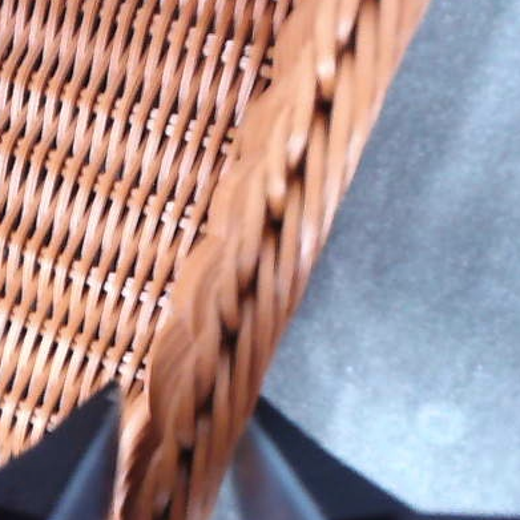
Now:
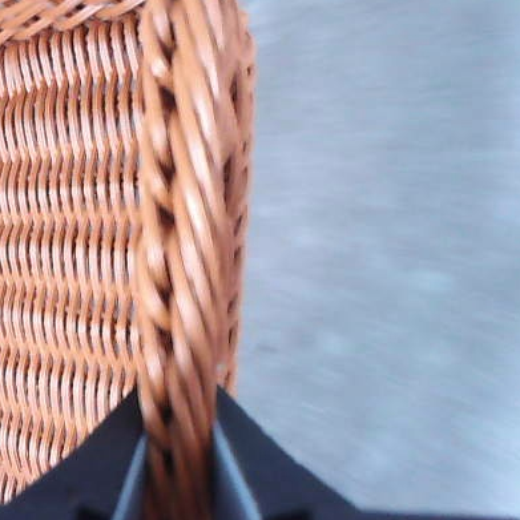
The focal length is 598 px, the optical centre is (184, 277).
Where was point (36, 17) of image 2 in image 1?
out of view
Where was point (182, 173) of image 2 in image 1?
moved
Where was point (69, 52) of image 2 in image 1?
out of view
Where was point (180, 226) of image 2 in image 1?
moved
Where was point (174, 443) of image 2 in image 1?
moved
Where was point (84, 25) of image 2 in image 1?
out of view
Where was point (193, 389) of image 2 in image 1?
moved
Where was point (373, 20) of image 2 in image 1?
out of view
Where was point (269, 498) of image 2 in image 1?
on the gripper
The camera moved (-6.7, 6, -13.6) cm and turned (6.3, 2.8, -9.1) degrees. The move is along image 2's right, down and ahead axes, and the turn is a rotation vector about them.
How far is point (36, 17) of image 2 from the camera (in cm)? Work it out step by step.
Same point in image 1: out of view, so can't triangulate
Estimated depth ~ 20.2 cm
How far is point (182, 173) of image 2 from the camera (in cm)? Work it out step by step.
Same point in image 1: it moved, so can't triangulate
Estimated depth ~ 10.1 cm
